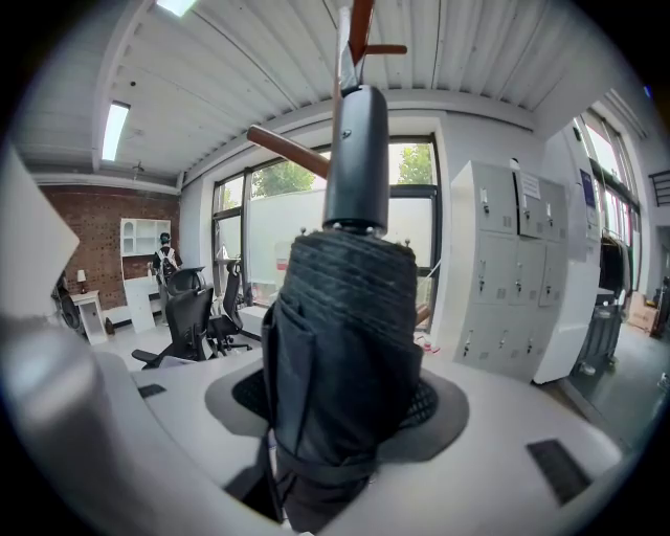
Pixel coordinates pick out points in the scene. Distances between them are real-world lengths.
Euclidean pixel (312, 288)–pixel (474, 266) ... 1.10 m.
far object pixel (237, 154) vs pixel (443, 204) ... Pixel (237, 154).
pixel (231, 204) depth estimate ... 2.33 m.
pixel (312, 288) distance to camera ... 0.07 m.
depth excess of pixel (248, 264) over pixel (437, 315) ... 0.87 m.
